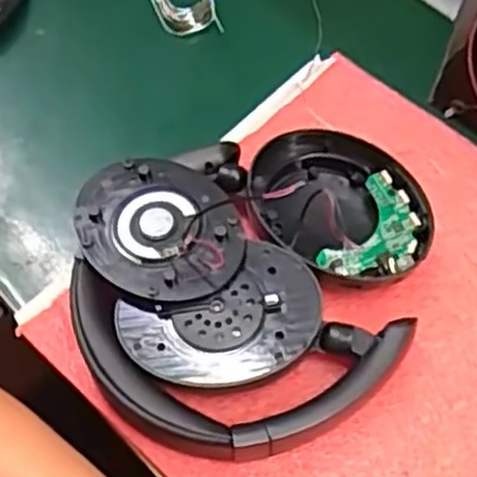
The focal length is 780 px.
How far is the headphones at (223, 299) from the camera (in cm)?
36.0
